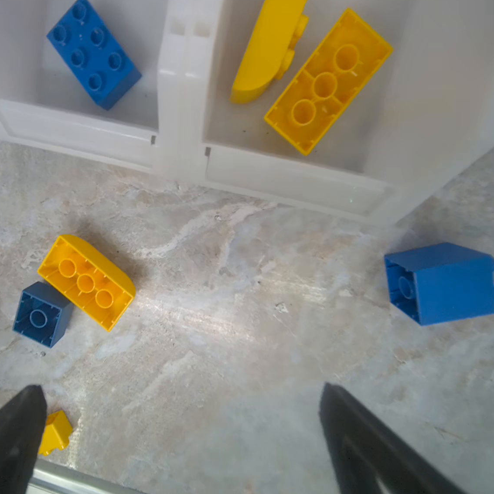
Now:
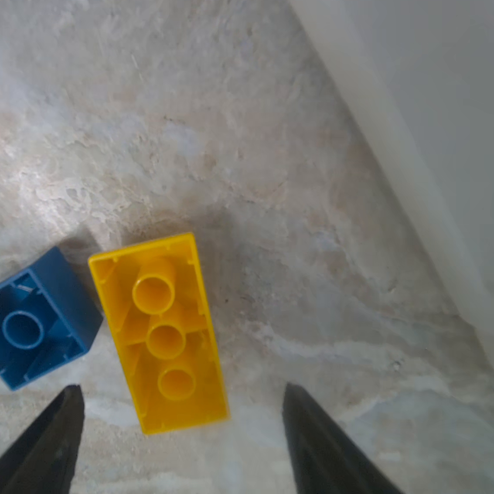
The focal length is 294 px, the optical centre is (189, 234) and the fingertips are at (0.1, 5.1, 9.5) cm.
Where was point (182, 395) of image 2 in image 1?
[110, 303]
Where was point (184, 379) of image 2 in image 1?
[107, 294]
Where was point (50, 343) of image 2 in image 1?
[55, 320]
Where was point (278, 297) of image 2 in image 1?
[136, 232]
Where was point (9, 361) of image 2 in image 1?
[41, 335]
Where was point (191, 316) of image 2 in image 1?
[90, 266]
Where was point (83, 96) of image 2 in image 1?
[13, 219]
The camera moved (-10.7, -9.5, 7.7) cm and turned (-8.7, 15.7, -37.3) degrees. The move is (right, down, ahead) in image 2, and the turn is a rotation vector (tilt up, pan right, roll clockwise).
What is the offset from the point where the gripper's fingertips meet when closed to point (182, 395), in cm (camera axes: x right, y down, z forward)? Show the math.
Same point in image 1: (110, 303)
Lens distortion: small
Without the rotation = (110, 303) rotated by (8.7, -15.7, 37.3) degrees = (6, 169)
Disparity in y = 169 - 395 = -226 px
Pixels from centre = 169 - 234 = -65 px
Depth = (focal length · move down - pixels from centre · move ahead) / disparity = (294 · (-9.5) - (-65) · 7.7) / (-226) = (-2793 - (-500.5)) / (-226) = -2292.5 / (-226) = 10.1 cm
Right of the camera ≈ -0.2 cm
Down from the camera ≈ 5.2 cm
From the fingertips = (right, down, depth) - fingertips = (-0.2, 5.2, 10.1) - (0.1, 5.1, 9.5) = (-0.3, 0.1, 0.6) cm
Between the fingers? yes
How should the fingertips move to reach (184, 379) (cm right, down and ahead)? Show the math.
Same point in image 1: (107, 294)
Lens distortion: small
Without the rotation = (107, 294) rotated by (8.7, -15.7, 37.3) degrees = (8, 159)
Disparity in y = 159 - 379 = -220 px
Pixels from centre = 159 - 234 = -75 px
Depth = (focal length · move down - pixels from centre · move ahead) / disparity = (294 · (-9.5) - (-75) · 7.7) / (-220) = (-2793 - (-577.5)) / (-220) = -2215.5 / (-220) = 10.1 cm
Right of the camera ≈ -0.2 cm
Down from the camera ≈ 4.6 cm
From the fingertips = (right, down, depth) - fingertips = (-0.2, 4.6, 10.1) - (0.1, 5.1, 9.5) = (-0.3, -0.5, 0.6) cm
Between the fingers? maybe
